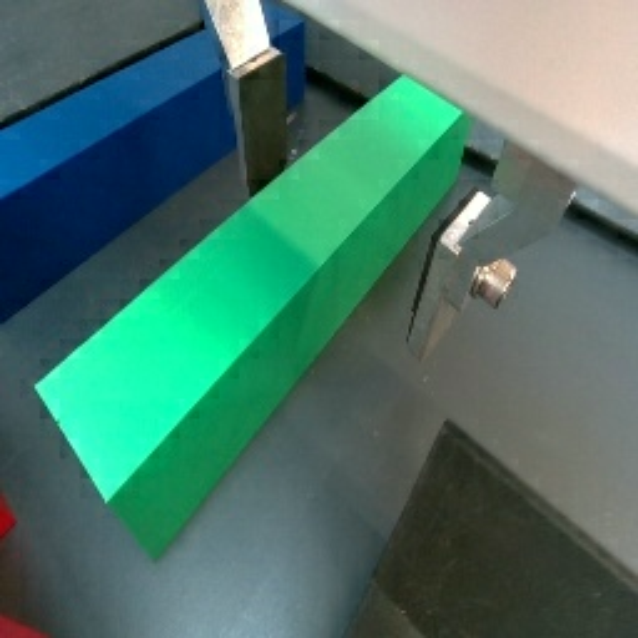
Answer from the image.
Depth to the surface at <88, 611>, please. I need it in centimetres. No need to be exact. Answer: From the viewpoint of this photo, the surface at <88, 611> is 11 centimetres away.
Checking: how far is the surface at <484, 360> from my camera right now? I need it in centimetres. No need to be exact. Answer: The range from the camera to the surface at <484, 360> is 16 centimetres.
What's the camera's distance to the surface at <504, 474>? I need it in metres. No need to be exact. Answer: Relative to the camera, the surface at <504, 474> sits at a depth of 0.09 metres.
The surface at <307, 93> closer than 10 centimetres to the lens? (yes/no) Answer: no
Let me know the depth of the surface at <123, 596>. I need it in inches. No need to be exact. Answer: The camera sees the surface at <123, 596> at a depth of 4 inches.
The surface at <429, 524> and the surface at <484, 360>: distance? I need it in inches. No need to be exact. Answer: From the surface at <429, 524> to the surface at <484, 360> it is 3 inches.
